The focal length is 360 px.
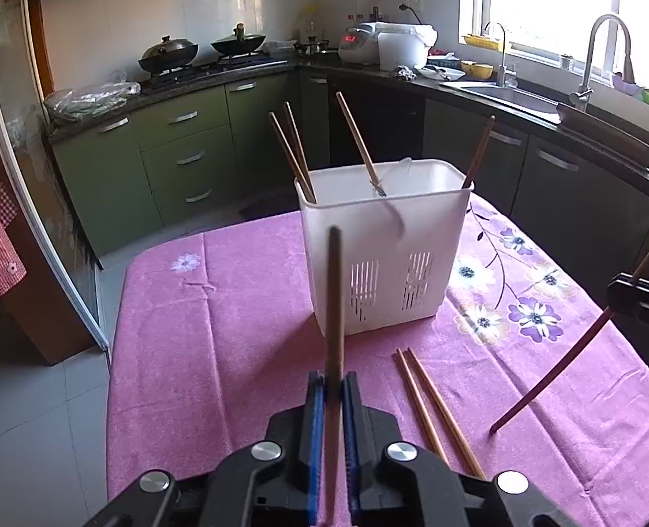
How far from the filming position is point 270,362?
0.339m

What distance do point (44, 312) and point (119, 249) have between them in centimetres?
70.7

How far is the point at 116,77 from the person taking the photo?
5.170 feet

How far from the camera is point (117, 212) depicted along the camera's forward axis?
5.174ft

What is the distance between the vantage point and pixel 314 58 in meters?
1.730

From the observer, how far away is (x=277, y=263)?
0.461 m

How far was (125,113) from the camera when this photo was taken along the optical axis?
1349 millimetres

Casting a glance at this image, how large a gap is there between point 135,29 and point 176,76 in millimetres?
470

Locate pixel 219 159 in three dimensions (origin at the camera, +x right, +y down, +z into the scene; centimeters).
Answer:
(-54.4, -55.2, 174.7)

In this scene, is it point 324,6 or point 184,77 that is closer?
point 184,77

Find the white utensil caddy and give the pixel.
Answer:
(387, 253)

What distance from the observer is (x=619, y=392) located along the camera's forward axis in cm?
27.0

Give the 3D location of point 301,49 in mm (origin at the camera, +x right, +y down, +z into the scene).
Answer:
(-145, -1303, 1878)

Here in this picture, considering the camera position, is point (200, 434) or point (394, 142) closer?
point (200, 434)

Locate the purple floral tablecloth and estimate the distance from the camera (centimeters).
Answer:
[219, 351], 35.2 centimeters

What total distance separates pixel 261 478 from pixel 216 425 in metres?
0.252

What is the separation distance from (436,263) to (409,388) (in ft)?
0.392

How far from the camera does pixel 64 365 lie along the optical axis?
117.8 centimetres

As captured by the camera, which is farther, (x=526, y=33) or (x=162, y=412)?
(x=526, y=33)
